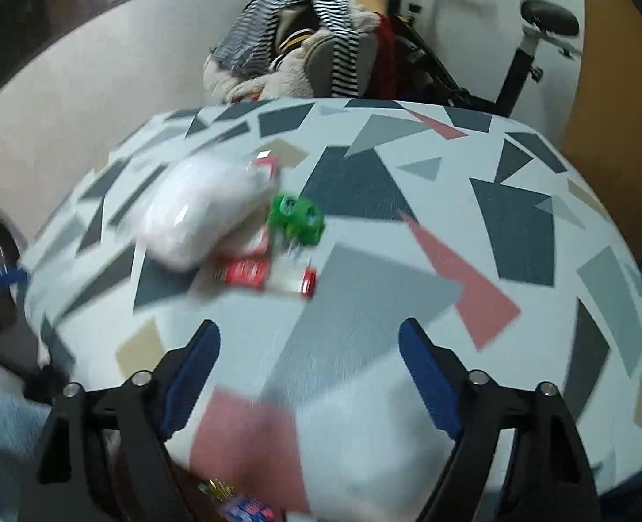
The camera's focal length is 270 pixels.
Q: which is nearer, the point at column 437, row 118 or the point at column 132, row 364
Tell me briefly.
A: The point at column 132, row 364 is in front.
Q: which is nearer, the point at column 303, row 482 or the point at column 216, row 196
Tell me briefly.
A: The point at column 303, row 482 is in front.
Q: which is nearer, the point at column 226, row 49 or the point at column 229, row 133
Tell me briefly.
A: The point at column 229, row 133 is in front.
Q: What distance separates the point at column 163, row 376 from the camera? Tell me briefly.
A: Depth: 7.0 cm.
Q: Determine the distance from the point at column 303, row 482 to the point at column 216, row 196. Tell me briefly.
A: roughly 19.4 cm
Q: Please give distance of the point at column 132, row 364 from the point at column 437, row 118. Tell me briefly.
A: Just about 51.8 cm.
